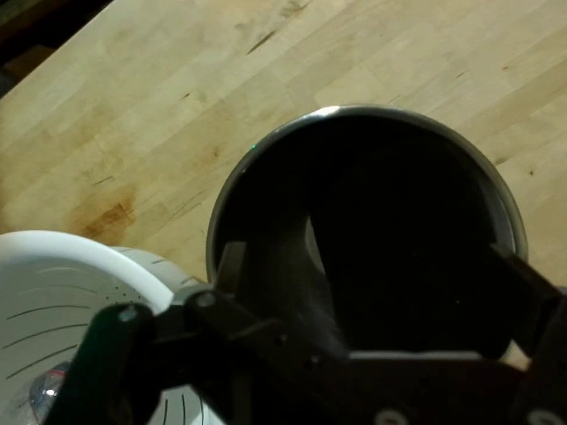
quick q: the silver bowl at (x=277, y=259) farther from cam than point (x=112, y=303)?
Nope
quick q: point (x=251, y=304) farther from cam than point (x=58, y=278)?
Nope
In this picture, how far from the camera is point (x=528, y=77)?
Roughly 36.8 cm
